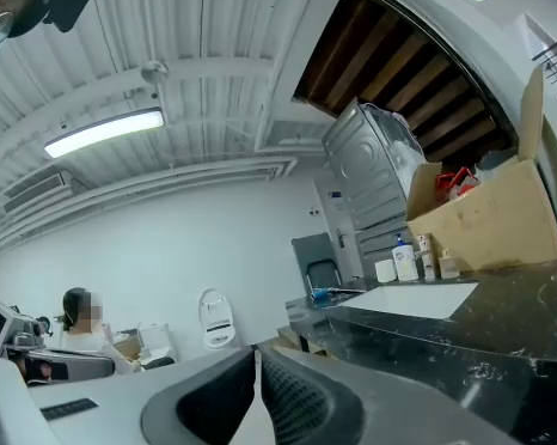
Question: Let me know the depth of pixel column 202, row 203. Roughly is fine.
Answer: Roughly 2.6m.

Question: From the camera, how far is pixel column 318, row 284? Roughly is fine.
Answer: It's roughly 2.6m from the lens.

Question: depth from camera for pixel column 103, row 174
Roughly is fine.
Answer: Close to 1.9m.

